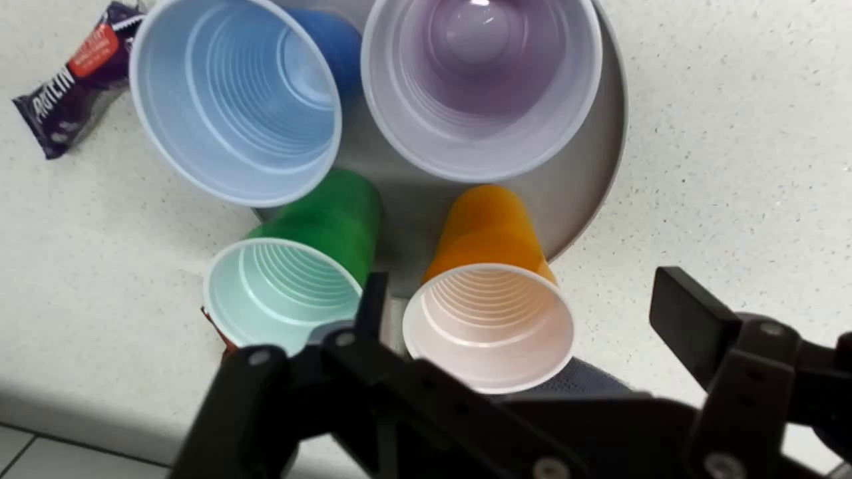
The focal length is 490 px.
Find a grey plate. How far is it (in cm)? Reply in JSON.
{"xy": [563, 188], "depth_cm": 33.3}
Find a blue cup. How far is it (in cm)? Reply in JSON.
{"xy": [247, 64], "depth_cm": 27.2}
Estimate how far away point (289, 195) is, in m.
0.22
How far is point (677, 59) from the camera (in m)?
0.29
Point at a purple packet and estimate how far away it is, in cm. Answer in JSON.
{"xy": [63, 108], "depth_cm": 31.2}
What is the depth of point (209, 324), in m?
0.45
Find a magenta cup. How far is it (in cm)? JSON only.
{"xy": [480, 67], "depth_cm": 30.0}
